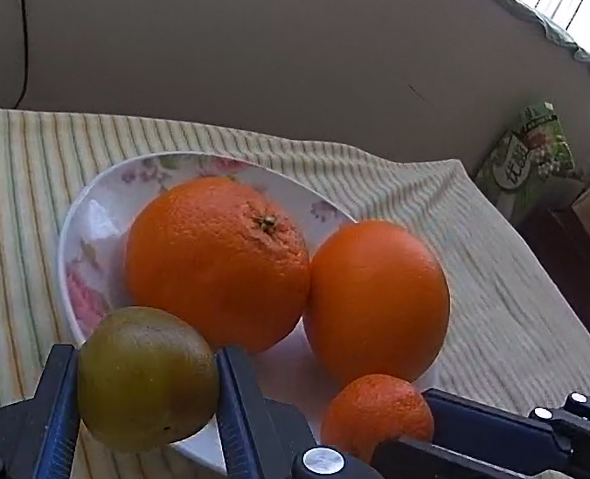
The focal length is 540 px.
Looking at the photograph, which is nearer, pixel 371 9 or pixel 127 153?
pixel 127 153

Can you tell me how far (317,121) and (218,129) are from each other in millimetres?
317

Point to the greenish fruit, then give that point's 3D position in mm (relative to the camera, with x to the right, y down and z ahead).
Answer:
(148, 380), at (-27, 27, 97)

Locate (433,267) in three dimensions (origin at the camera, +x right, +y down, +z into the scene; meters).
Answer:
(0.057, 0.012, 0.215)

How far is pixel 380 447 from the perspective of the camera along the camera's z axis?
147 mm

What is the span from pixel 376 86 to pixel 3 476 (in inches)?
25.85

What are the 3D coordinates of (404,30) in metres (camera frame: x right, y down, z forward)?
(0.145, -0.249, 0.616)

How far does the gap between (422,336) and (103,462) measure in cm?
12.7

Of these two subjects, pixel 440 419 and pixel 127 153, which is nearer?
pixel 440 419

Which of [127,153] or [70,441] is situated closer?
[70,441]

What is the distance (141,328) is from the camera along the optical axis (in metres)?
0.104

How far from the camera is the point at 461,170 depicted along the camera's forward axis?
1.675 ft

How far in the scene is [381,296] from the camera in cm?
20.0

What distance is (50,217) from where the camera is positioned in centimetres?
23.1

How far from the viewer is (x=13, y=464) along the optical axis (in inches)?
2.69

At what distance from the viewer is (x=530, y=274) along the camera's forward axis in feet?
1.391

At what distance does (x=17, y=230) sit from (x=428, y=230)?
11.53 inches

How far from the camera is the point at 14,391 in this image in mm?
165
